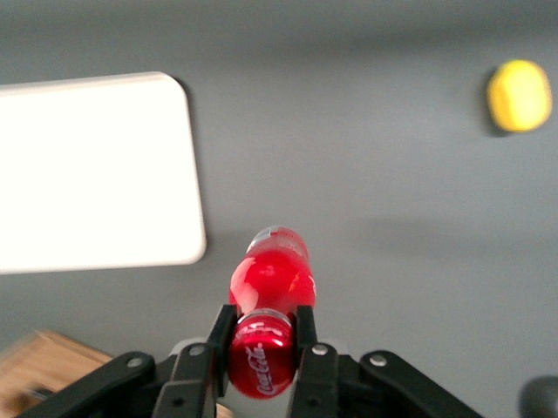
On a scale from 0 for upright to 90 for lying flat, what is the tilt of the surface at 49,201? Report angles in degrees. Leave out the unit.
90
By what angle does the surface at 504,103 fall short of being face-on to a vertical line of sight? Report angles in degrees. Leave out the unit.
80
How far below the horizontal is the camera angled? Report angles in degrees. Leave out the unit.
78
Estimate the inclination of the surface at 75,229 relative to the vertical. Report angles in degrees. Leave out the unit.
90
